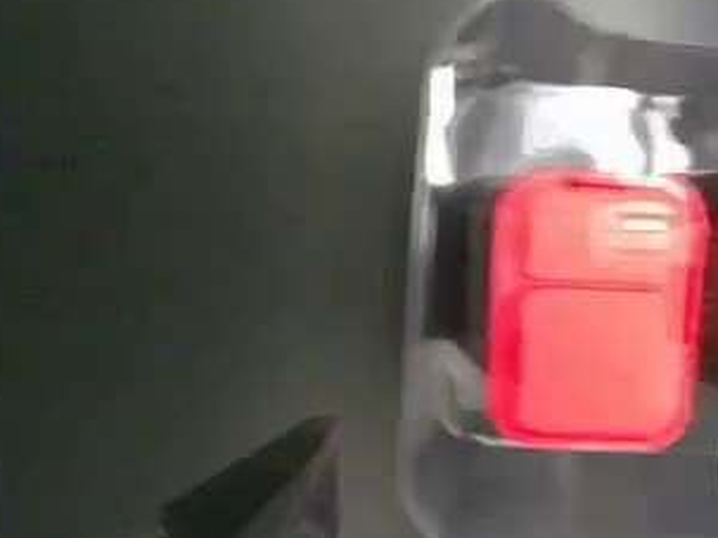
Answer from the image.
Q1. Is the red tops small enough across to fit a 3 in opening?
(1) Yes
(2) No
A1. 1

